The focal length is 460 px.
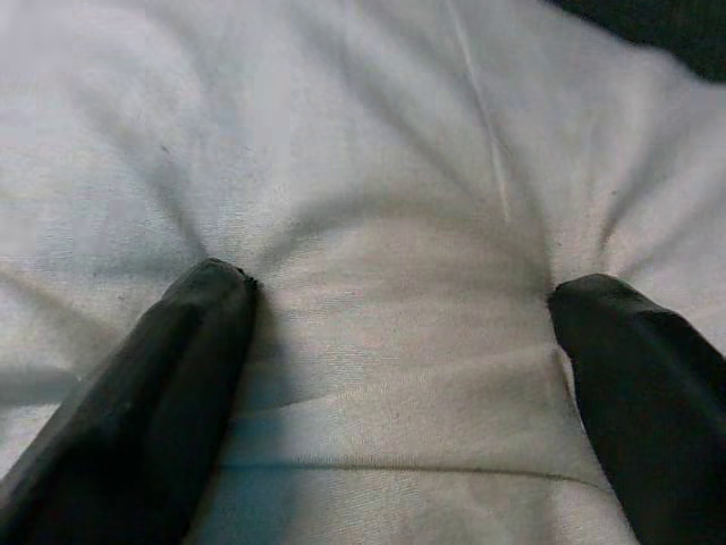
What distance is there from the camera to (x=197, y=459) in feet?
0.232

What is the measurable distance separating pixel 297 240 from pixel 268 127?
0.088ft

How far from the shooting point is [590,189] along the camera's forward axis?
0.109 meters

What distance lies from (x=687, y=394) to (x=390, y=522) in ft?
0.155

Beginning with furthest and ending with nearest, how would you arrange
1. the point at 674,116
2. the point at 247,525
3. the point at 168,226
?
the point at 674,116, the point at 168,226, the point at 247,525

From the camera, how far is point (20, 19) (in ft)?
0.341

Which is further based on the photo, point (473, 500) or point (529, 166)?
point (529, 166)

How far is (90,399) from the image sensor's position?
58 mm

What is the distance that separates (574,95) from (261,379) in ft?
0.337

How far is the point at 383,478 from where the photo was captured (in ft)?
0.253

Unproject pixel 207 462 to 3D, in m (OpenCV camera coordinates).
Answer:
(-0.026, 0.031, 0.075)

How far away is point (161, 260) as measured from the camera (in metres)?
0.091

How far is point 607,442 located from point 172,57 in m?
0.117

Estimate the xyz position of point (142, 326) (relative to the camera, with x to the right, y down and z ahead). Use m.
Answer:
(-0.033, 0.008, 0.068)

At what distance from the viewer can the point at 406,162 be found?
10.0cm

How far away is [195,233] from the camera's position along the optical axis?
9.5 centimetres

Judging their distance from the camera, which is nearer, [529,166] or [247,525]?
[247,525]

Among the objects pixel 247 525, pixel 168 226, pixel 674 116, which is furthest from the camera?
pixel 674 116

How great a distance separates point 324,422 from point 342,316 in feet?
0.068

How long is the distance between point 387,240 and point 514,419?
0.042 m

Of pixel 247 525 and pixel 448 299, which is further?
pixel 448 299

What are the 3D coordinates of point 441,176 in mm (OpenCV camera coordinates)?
(17, -21, 103)

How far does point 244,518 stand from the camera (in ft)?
0.243
